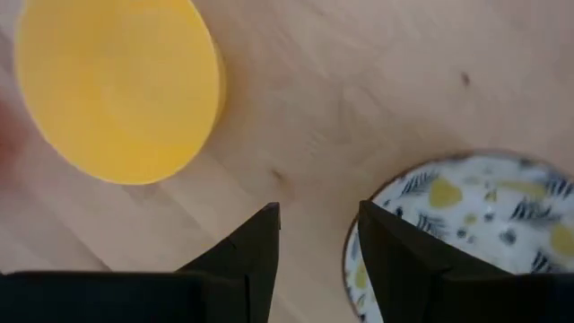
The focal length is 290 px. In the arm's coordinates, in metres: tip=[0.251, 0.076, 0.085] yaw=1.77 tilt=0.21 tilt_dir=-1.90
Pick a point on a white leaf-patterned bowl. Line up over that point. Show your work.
White leaf-patterned bowl: pixel (466, 223)
Spot straight below the gripper: (329, 155)
Error right in the image ≈ 0.088 m
Error up in the image ≈ -0.037 m
Image right, in the arm's axes = (cos(yaw), sin(yaw)) = (cos(1.77), sin(1.77)) = (-0.198, 0.980)
Image up, in the arm's axes = (-sin(yaw), cos(yaw)) = (-0.980, -0.198)
Move = error right · image right + error up · image up = 0.088 · (-0.198, 0.980) + (-0.037) · (-0.980, -0.198) = (0.019, 0.094) m
Target = tip + move = (0.251, 0.076) + (0.019, 0.094) = (0.270, 0.170) m
Length of the move = √(0.019² + 0.094²) = 0.096 m
Already lined up (within 0.02 m)? 0.096 ≥ 0.02, so no
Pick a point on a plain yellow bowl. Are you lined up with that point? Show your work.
Plain yellow bowl: pixel (117, 85)
Spot straight below the gripper: (329, 155)
Error right in the image ≈ -0.149 m
Error up in the image ≈ 0.046 m
Image right, in the arm's axes = (cos(yaw), sin(yaw)) = (cos(1.77), sin(1.77)) = (-0.198, 0.980)
Image up, in the arm's axes = (-sin(yaw), cos(yaw)) = (-0.980, -0.198)
Move = error right · image right + error up · image up = -0.149 · (-0.198, 0.980) + 0.046 · (-0.980, -0.198) = (-0.016, -0.155) m
Target = tip + move = (0.251, 0.076) + (-0.016, -0.155) = (0.235, -0.079) m
Length of the move = √((-0.016)² + (-0.155)²) = 0.156 m
Lined up (within 0.02 m)? 0.156 ≥ 0.02, so no
